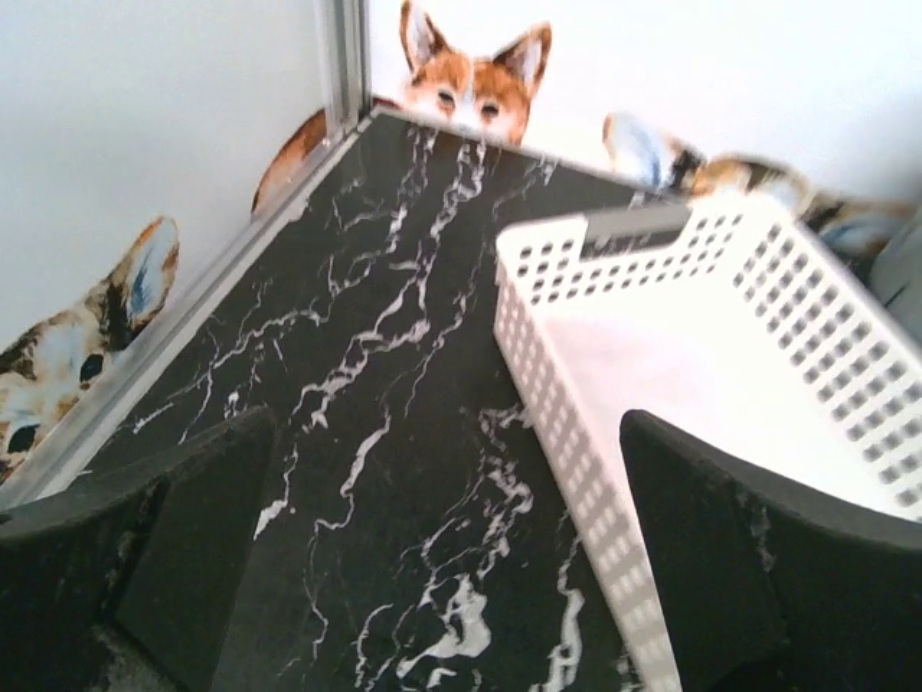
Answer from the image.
the white lattice storage basket at [576, 433] offset from the gripper tips along pointing direction:
7.6 cm
hand lateral shift for the white lattice storage basket at [576, 433]:
right by 6.6 cm
